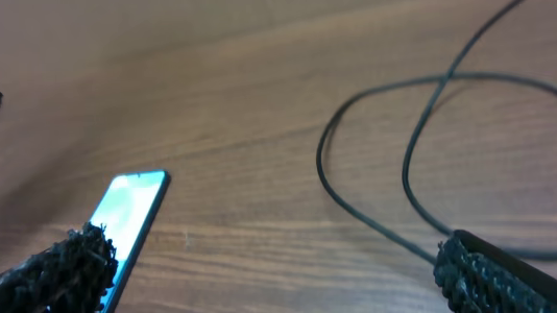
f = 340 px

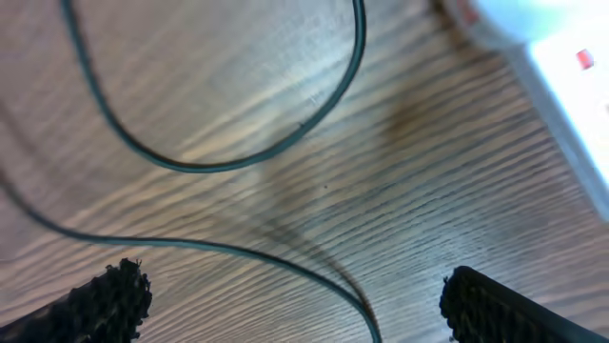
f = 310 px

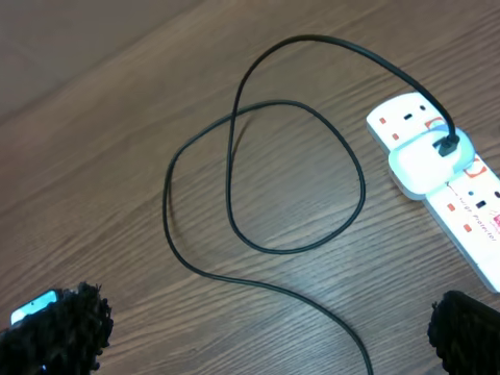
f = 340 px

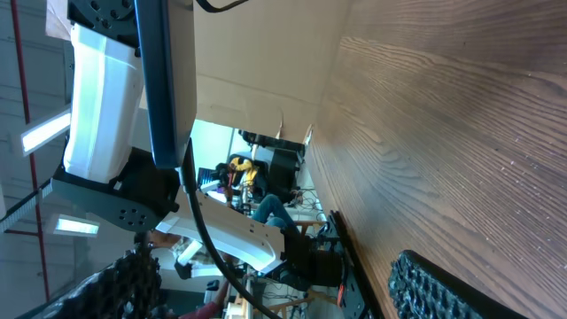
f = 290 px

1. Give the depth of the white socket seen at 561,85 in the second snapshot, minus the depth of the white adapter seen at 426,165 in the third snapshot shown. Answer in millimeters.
-178 mm.
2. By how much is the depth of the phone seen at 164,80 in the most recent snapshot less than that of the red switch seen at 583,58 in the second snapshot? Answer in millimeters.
25 mm.
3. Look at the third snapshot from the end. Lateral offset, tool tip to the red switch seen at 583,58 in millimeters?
Right 101 mm.
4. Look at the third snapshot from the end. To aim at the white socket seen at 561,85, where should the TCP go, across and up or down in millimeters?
Right 97 mm; up 52 mm.
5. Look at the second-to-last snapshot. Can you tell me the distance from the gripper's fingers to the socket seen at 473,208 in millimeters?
270 mm.
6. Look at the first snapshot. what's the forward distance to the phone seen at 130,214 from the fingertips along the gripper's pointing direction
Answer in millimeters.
194 mm.
